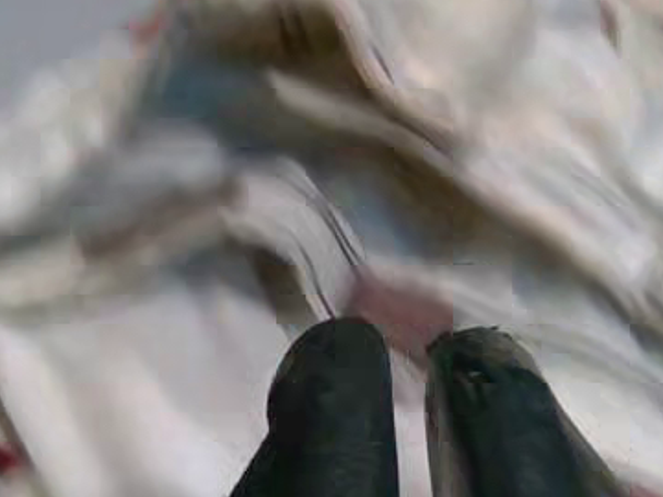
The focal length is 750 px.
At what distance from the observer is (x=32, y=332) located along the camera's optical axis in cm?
21.9

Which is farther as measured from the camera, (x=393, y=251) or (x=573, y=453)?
(x=393, y=251)

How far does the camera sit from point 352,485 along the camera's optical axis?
6.3cm

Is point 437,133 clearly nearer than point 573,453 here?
No

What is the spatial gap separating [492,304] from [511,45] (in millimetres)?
105

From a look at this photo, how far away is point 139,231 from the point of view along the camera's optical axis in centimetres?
22.7

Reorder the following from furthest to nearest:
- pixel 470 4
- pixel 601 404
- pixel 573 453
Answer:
1. pixel 470 4
2. pixel 601 404
3. pixel 573 453

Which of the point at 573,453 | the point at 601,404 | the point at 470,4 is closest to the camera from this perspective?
the point at 573,453

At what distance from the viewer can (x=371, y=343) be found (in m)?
0.089

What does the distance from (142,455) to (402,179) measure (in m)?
0.108

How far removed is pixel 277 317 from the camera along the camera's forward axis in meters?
0.215

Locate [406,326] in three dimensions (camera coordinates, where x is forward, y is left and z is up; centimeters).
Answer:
(22.1, -2.2, -2.3)

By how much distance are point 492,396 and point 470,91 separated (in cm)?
18.4

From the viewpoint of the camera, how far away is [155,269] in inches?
8.88

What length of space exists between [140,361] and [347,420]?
0.148 metres

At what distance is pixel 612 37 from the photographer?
34.4 cm

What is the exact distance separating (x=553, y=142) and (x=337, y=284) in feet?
0.286

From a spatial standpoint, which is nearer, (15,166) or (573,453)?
(573,453)

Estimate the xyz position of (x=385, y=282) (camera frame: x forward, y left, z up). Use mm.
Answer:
(227, -17, -11)

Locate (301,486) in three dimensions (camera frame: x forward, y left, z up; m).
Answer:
(0.064, 0.003, -0.020)

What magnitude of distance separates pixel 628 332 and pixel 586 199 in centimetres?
4.2

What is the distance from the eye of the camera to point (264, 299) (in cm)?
21.8

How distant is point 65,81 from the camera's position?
0.879ft
